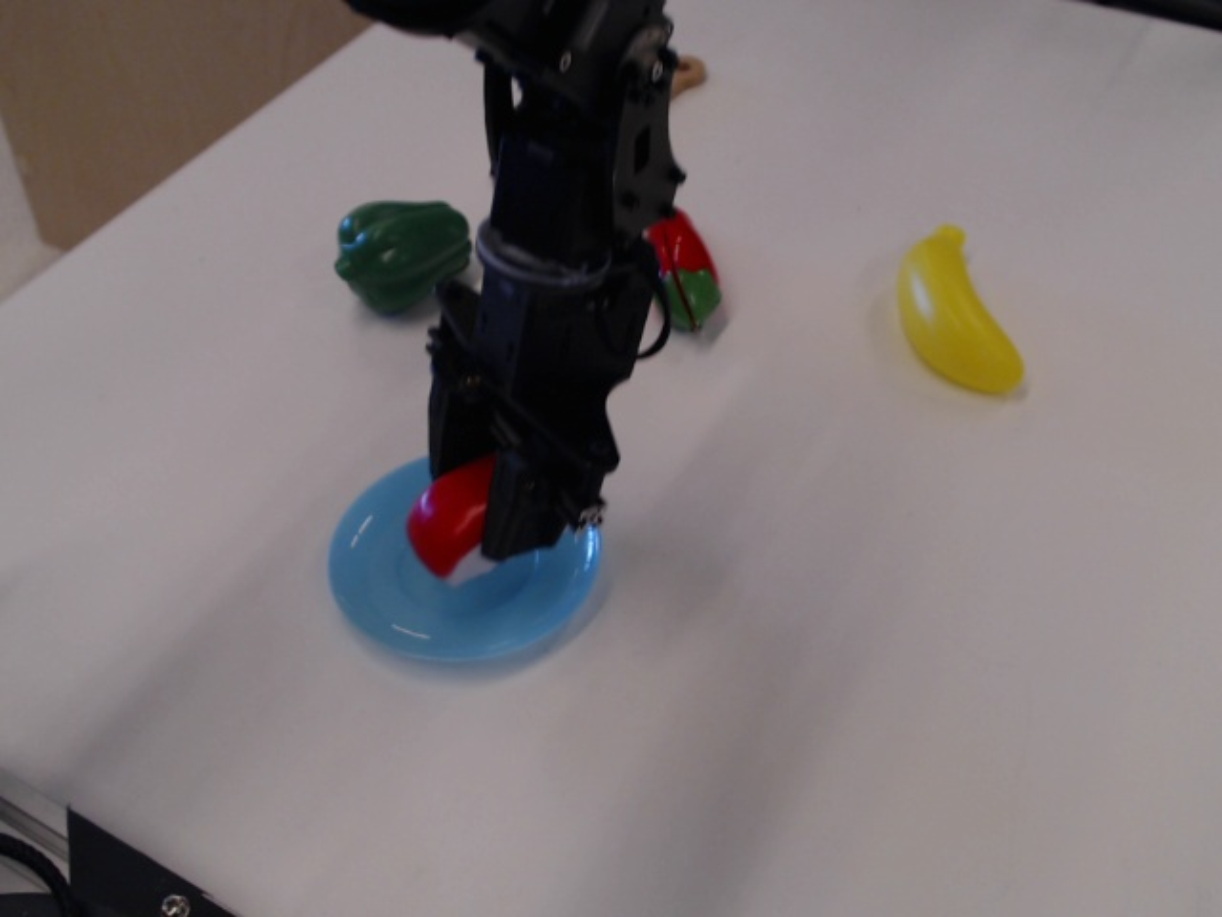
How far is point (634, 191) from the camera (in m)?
0.323
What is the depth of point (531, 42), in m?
0.269
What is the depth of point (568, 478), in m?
0.360
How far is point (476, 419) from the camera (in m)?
0.407
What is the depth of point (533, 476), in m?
0.358
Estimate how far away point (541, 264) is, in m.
0.331
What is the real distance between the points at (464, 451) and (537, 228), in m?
0.108
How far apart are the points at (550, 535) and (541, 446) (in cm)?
4.8
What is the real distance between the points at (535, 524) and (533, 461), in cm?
3.9
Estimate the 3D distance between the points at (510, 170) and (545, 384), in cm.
6.9
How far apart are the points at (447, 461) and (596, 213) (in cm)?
11.9
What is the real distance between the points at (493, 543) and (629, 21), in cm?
17.3
